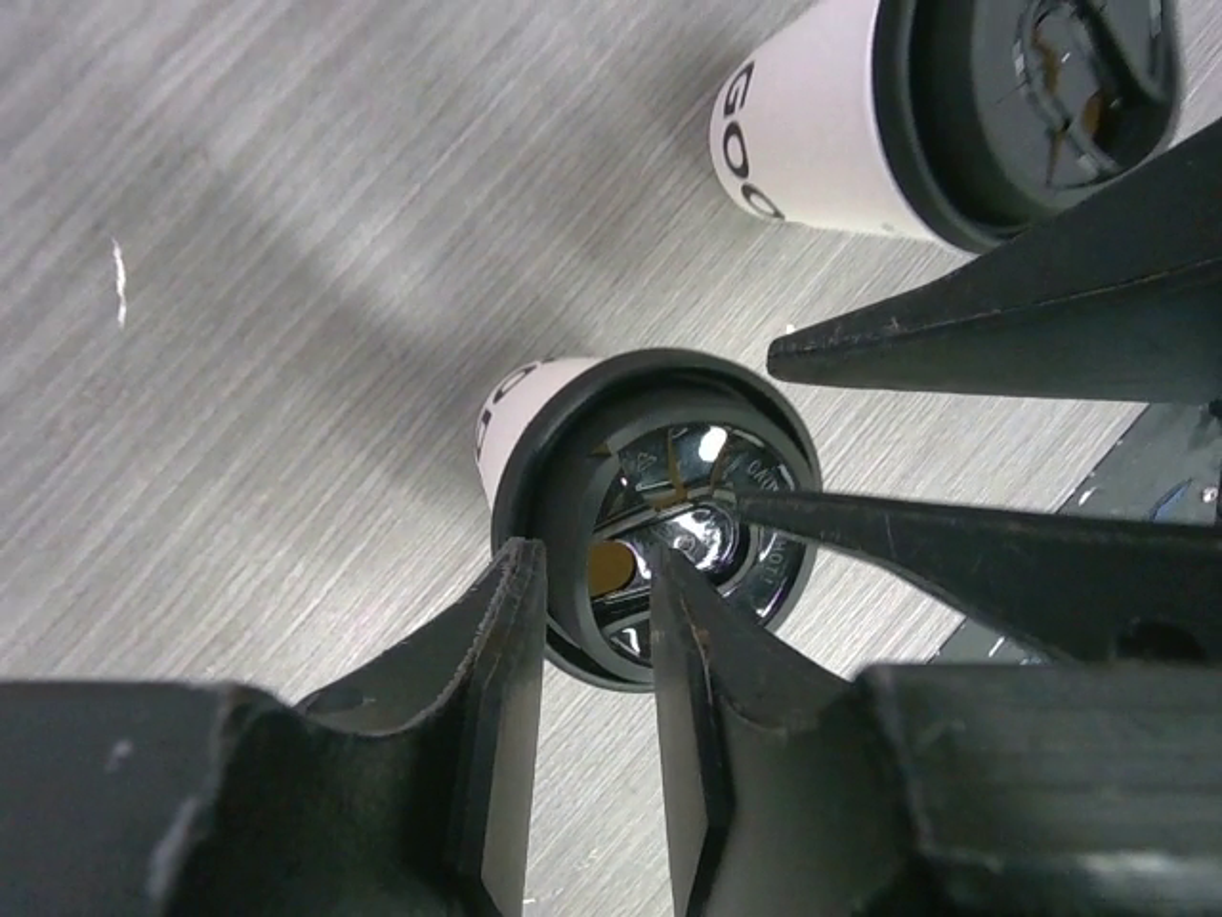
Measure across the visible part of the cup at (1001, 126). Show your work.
Real span ≈ 13.9 cm
Endpoints: (711, 126), (1173, 126)
Span in the image = 1173 − 711 = 462 px
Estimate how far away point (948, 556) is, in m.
0.10
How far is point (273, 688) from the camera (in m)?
0.27
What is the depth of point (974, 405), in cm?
35.9
